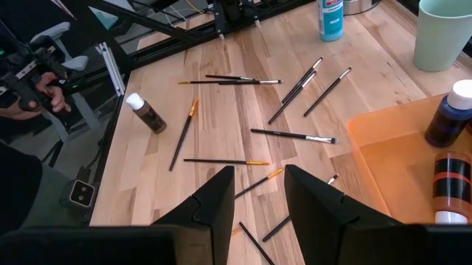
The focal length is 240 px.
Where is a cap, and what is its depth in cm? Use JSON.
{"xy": [459, 96], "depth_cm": 26.5}
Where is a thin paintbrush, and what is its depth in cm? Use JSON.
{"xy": [195, 103], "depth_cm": 54.1}
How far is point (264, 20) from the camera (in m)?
0.666
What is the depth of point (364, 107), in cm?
40.3
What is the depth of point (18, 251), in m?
0.035
